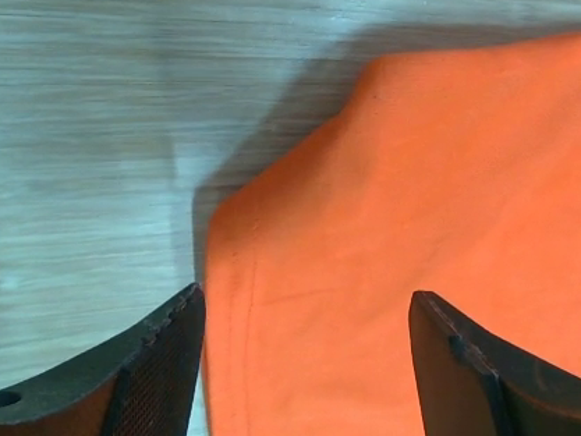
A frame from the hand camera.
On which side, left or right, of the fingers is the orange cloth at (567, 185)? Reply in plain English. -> To bring the tool in line with the orange cloth, nudge it right.
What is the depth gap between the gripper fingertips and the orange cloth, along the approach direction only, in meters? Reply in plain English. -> The forward offset of the orange cloth from the gripper's fingertips along the gripper's pointing direction is 0.076 meters.
